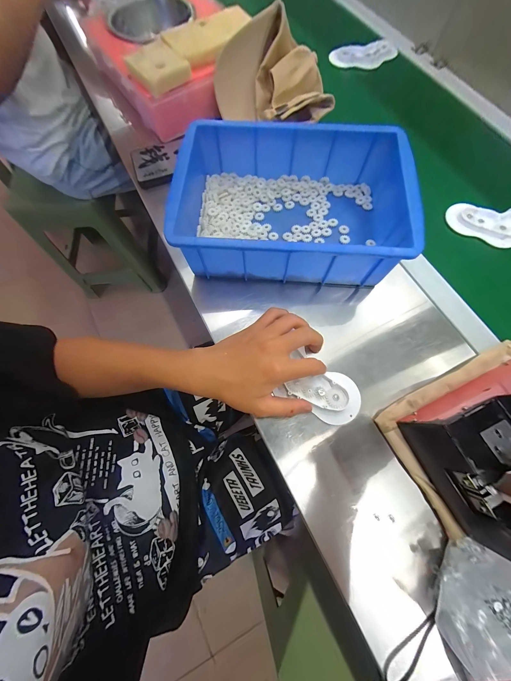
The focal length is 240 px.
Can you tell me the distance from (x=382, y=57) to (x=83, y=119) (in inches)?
29.55

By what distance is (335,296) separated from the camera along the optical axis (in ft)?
1.200

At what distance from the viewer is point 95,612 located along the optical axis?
0.264 meters

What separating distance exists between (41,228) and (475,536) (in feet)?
4.232

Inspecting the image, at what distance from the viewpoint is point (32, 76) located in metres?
0.509

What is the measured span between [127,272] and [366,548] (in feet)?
3.988

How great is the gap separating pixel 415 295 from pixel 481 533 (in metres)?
0.360

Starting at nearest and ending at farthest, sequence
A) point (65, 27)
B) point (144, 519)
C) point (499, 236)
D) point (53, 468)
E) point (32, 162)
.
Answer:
point (53, 468) < point (144, 519) < point (499, 236) < point (32, 162) < point (65, 27)

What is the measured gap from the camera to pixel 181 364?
28.6cm

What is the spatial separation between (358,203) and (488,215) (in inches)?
8.13

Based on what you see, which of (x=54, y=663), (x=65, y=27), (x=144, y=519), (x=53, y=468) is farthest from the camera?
(x=65, y=27)

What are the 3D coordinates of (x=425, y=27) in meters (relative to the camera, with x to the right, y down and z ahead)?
(0.355, -0.657, 0.503)

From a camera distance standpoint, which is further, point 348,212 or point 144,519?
point 348,212

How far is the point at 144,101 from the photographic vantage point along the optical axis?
0.435m

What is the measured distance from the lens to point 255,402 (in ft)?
0.877

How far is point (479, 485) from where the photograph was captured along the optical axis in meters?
0.207

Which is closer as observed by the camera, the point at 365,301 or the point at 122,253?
the point at 365,301

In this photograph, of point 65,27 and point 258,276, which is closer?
point 258,276

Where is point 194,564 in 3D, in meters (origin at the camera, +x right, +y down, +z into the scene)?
(-0.083, 0.305, 0.327)

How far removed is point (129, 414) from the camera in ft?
1.208

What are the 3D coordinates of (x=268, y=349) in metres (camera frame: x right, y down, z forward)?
(0.014, 0.010, 0.261)

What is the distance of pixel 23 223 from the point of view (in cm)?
83.4

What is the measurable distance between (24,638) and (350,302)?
0.455 meters
